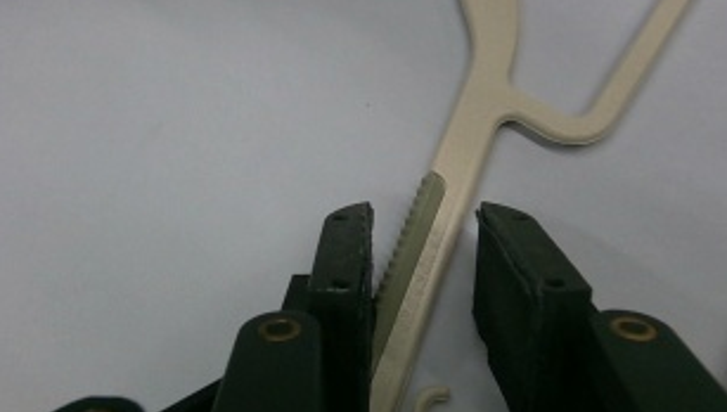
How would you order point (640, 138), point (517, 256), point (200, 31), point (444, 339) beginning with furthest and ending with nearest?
point (200, 31) → point (640, 138) → point (444, 339) → point (517, 256)

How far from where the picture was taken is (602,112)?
0.387ft

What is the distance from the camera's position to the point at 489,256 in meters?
0.085

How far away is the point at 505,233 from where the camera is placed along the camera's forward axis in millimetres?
80

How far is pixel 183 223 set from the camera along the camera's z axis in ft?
0.393

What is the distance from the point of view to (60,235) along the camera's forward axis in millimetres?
122

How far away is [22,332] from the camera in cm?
11.5

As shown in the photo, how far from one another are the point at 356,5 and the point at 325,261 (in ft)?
0.283

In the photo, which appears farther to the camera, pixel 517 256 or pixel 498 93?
pixel 498 93

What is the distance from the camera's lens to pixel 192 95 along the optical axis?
0.435ft

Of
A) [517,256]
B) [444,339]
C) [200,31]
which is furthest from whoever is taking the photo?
[200,31]

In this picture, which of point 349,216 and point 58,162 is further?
point 58,162

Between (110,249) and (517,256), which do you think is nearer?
(517,256)

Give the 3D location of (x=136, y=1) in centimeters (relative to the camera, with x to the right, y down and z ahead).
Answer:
(-6.3, -5.7, 14.6)

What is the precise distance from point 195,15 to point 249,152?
4.6 centimetres

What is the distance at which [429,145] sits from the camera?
12.2cm

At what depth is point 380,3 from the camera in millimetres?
137

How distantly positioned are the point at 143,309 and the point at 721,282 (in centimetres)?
12.3

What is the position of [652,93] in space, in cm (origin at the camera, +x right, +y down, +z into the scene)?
(6.9, -2.7, 12.1)

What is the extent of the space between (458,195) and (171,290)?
0.067 m

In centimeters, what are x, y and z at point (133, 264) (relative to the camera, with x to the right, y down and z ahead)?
(-5.1, 1.3, 11.7)

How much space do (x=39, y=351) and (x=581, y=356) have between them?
0.110m
